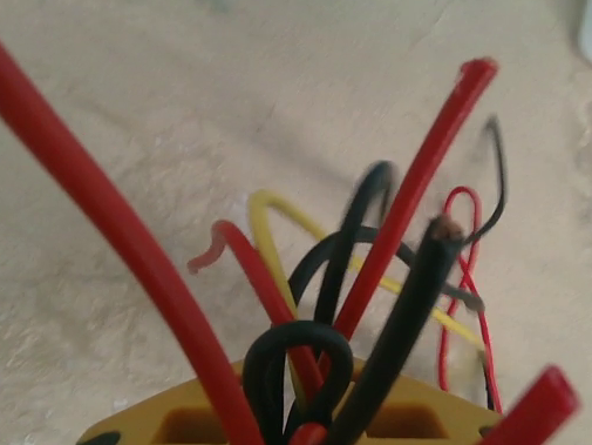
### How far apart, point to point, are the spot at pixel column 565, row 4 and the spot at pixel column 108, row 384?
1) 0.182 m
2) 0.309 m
2

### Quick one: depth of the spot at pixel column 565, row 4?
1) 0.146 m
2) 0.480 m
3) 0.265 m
3

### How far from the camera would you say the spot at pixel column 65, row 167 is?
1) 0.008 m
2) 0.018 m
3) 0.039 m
3

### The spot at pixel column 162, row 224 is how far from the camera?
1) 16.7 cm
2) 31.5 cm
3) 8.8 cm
1

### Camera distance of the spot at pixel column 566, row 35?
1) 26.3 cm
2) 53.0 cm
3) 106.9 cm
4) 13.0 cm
1

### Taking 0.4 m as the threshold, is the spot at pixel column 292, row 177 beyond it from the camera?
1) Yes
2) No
2

